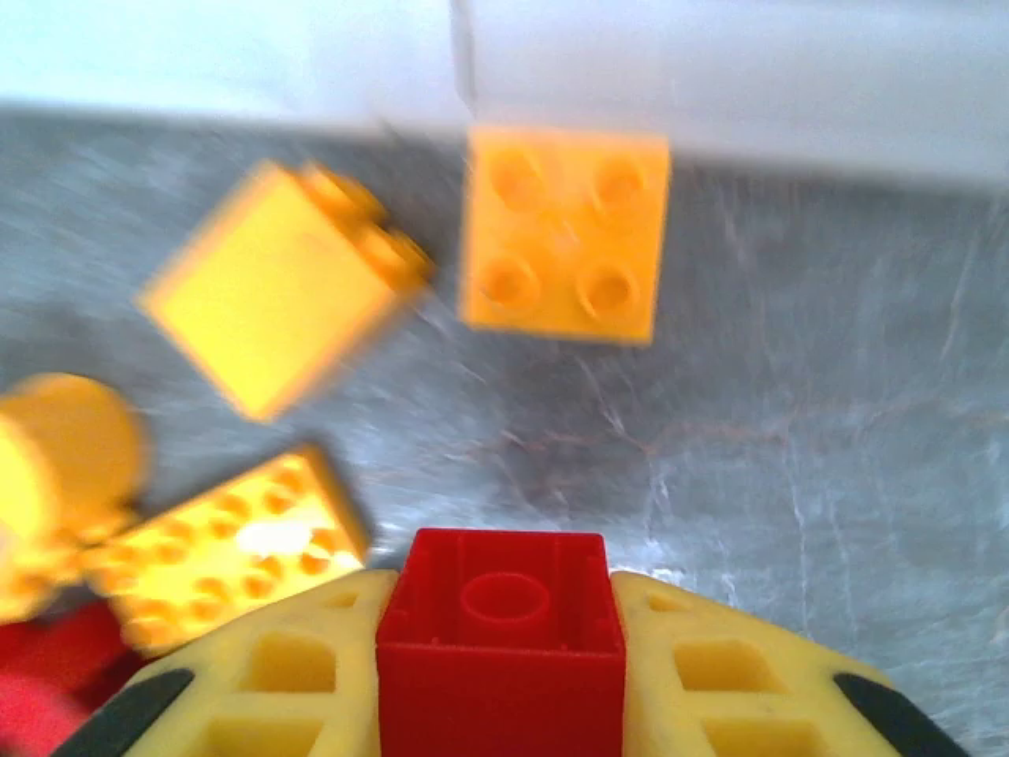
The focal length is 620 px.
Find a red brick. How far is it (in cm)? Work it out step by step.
Pixel: (502, 633)
Opposite edges: (377, 642), (623, 642)
Apparent size = 623 - 377 = 246 px
Physical size ~ 2.7 cm
Distance = focal length * physical size / apparent size = 620 * 2.7 / 246 = 6.8 cm
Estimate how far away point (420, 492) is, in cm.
15.1
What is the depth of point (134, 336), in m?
0.153
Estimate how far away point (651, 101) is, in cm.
13.1
